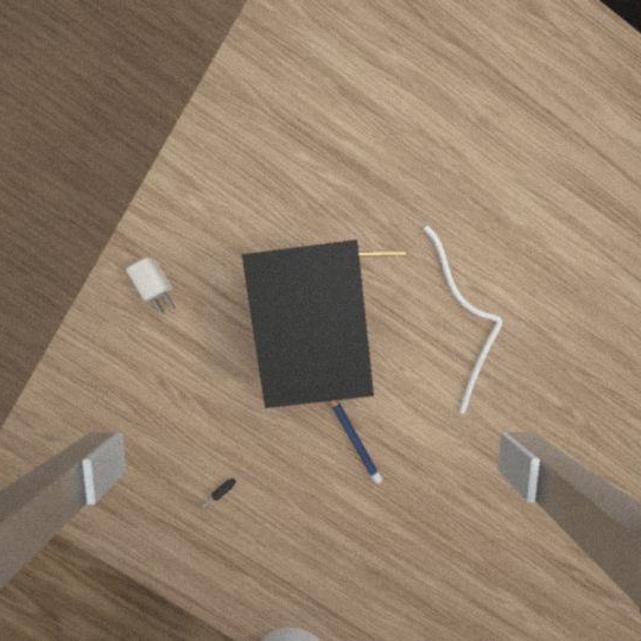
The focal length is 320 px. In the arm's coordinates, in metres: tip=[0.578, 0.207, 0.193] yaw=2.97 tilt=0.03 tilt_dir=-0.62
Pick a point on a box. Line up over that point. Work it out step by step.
Box: at (309, 323)
Where the gripper would land: (320, 338)
Offset right in the picture ≈ -0.008 m
Offset up in the picture ≈ 0.013 m
Picture right, in the arm's axes = (cos(yaw), sin(yaw)) = (cos(2.97), sin(2.97)) = (-0.985, 0.171)
Picture up, in the arm's axes = (-sin(yaw), cos(yaw)) = (-0.171, -0.985)
Move = offset right × picture right + offset up × picture up = -0.008 × (-0.985, 0.171) + 0.013 × (-0.171, -0.985) = (0.006, -0.014) m
Target = tip + move = (0.578, 0.207) + (0.006, -0.014) = (0.584, 0.193) m
Distance to move = √(0.006² + (-0.014)²) = 0.015 m
Lined up to begin with (within 0.02 m)? 0.015 < 0.02, so yes
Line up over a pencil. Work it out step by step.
Pencil: at (356, 442)
Where the gripper would land: (320, 338)
Offset right in the picture ≈ 0.040 m
Offset up in the picture ≈ -0.126 m
Picture right, in the arm's axes = (cos(yaw), sin(yaw)) = (cos(2.97), sin(2.97)) = (-0.985, 0.171)
Picture up, in the arm's axes = (-sin(yaw), cos(yaw)) = (-0.171, -0.985)
Move = offset right × picture right + offset up × picture up = 0.040 × (-0.985, 0.171) + (-0.126) × (-0.171, -0.985) = (-0.018, 0.131) m
Target = tip + move = (0.578, 0.207) + (-0.018, 0.131) = (0.560, 0.338) m
Distance to move = √((-0.018)² + 0.131²) = 0.132 m
Lined up to begin with (within 0.02 m)? 0.132 ≥ 0.02, so no
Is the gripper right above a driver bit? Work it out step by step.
Driver bit: at (382, 253)
Where the gripper would land: (320, 338)
Offset right in the picture ≈ 0.063 m
Offset up in the picture ≈ 0.076 m
Picture right, in the arm's axes = (cos(yaw), sin(yaw)) = (cos(2.97), sin(2.97)) = (-0.985, 0.171)
Picture up, in the arm's axes = (-sin(yaw), cos(yaw)) = (-0.171, -0.985)
Move = offset right × picture right + offset up × picture up = 0.063 × (-0.985, 0.171) + 0.076 × (-0.171, -0.985) = (-0.075, -0.064) m
Target = tip + move = (0.578, 0.207) + (-0.075, -0.064) = (0.503, 0.143) m
Distance to move = √((-0.075)² + (-0.064)²) = 0.099 m
Lined up (within 0.02 m)? 0.099 ≥ 0.02, so no
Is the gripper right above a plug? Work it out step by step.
Plug: at (151, 281)
Where the gripper would land: (320, 338)
Offset right in the picture ≈ -0.166 m
Offset up in the picture ≈ 0.045 m
Picture right, in the arm's axes = (cos(yaw), sin(yaw)) = (cos(2.97), sin(2.97)) = (-0.985, 0.171)
Picture up, in the arm's axes = (-sin(yaw), cos(yaw)) = (-0.171, -0.985)
Move = offset right × picture right + offset up × picture up = -0.166 × (-0.985, 0.171) + 0.045 × (-0.171, -0.985) = (0.156, -0.073) m
Target = tip + move = (0.578, 0.207) + (0.156, -0.073) = (0.734, 0.134) m
Distance to move = √(0.156² + (-0.073)²) = 0.172 m
Lined up (within 0.02 m)? 0.172 ≥ 0.02, so no
